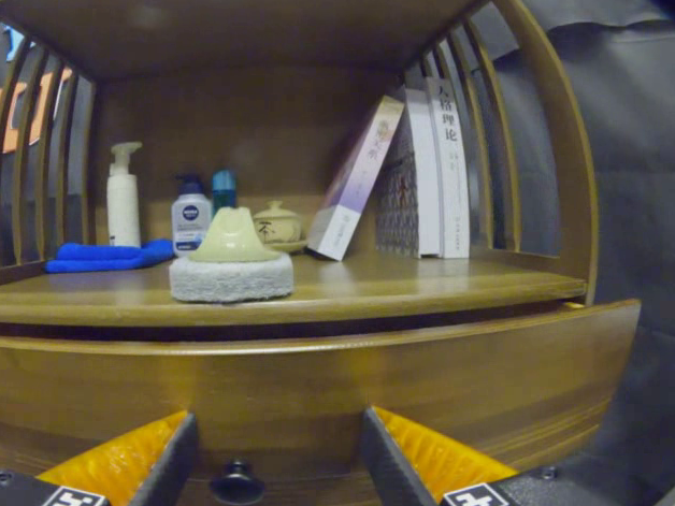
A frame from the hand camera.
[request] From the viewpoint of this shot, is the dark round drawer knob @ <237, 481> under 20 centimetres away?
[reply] Yes
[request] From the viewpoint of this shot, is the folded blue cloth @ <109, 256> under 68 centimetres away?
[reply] Yes
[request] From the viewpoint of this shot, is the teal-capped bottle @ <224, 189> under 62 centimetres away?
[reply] Yes
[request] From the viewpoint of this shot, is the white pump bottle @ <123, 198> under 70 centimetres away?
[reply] Yes
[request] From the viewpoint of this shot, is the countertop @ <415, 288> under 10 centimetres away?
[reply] No
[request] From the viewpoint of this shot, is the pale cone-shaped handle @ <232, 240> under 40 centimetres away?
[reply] Yes
